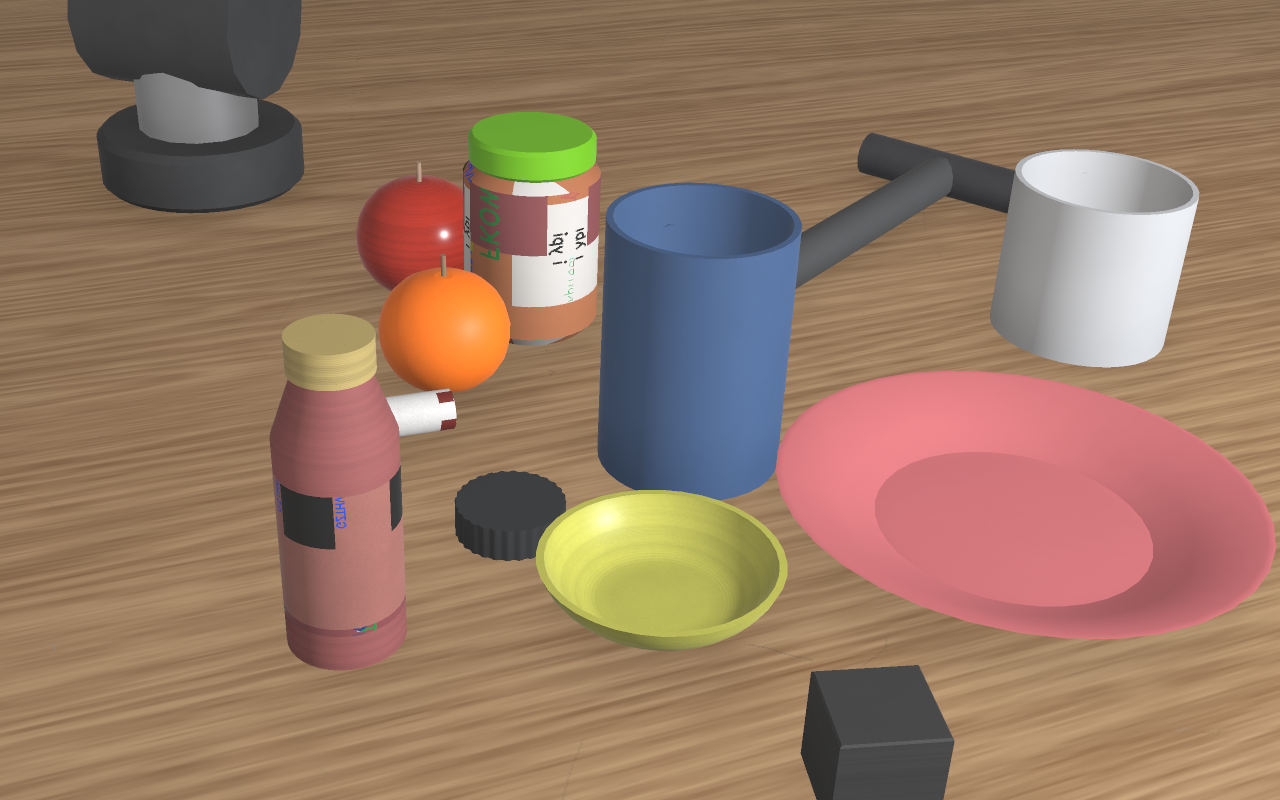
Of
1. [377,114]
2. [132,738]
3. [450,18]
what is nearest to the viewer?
[132,738]

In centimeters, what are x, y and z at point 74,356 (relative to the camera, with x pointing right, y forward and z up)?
(-27.1, 72.9, 2.1)

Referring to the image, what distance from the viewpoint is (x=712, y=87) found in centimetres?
113.8

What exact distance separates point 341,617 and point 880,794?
0.629ft

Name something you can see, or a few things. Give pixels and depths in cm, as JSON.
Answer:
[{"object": "plate", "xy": [1025, 504], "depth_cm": 64.5}, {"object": "mug", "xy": [695, 337], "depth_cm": 60.4}]

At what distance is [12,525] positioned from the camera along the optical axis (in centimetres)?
60.5

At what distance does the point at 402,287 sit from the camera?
694 mm

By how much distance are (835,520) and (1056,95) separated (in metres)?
0.66

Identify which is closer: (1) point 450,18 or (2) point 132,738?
(2) point 132,738

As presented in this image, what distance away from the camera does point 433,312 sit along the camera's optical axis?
0.68 meters

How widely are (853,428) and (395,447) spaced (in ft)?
0.79

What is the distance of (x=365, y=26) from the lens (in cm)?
123.7

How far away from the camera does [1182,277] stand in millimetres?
870

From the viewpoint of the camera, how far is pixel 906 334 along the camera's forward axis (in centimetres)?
79.0

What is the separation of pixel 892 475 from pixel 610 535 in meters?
0.14

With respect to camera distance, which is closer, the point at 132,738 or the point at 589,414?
the point at 132,738

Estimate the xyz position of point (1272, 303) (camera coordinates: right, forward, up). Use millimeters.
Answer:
(352, 845, 54)

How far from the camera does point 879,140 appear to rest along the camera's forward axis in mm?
975
